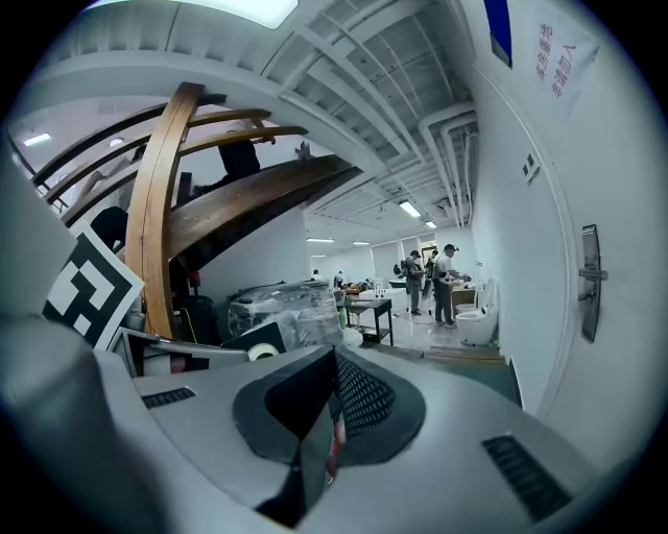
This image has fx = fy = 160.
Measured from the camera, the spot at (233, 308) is 93 centimeters away.
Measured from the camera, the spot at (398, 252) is 479 centimeters away.
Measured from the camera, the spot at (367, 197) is 294 centimeters away.
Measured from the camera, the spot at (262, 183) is 85 centimeters away.
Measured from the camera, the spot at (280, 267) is 228 centimeters away.
